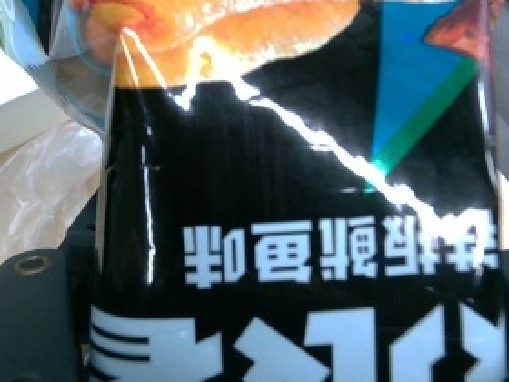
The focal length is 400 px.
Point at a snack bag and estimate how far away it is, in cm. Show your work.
Location: (293, 171)
Opposite edges: (102, 163), (495, 163)
Size in pixels = 495 - 102 = 393 px
True size: about 6.0 cm
Depth = focal length * true size / size in pixels = 400 * 6.0 / 393 = 6.1 cm
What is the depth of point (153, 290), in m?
0.06
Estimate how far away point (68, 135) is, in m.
0.21
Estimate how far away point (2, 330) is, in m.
0.06
